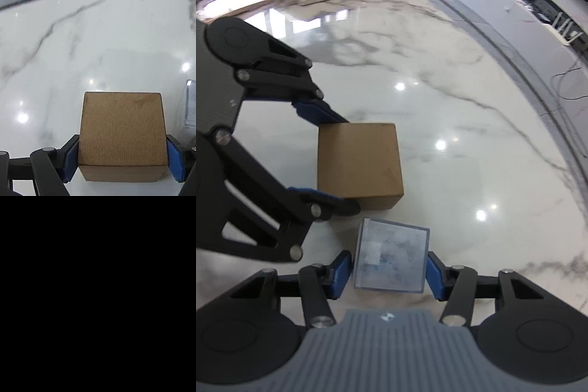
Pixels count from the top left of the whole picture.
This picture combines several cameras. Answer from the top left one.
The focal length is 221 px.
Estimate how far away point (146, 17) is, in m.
0.330
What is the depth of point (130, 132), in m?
0.136
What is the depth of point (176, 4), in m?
0.362
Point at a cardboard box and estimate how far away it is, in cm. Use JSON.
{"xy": [122, 131], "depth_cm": 13.6}
